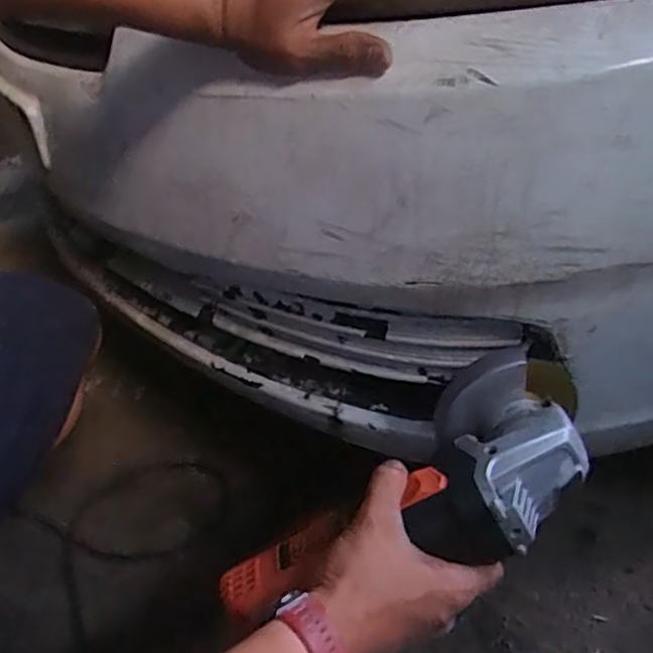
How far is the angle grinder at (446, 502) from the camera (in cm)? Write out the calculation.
Opposite edges: (234, 616), (531, 361)
Actual size ≈ 26.3 cm
Apparent size = √((531 − 234)² + (616 − 361)²) = 391 px
Focal length ≈ 640 px
Depth = focal length × actual size / apparent size = 640 × 26.3 / 391 = 43.0 cm
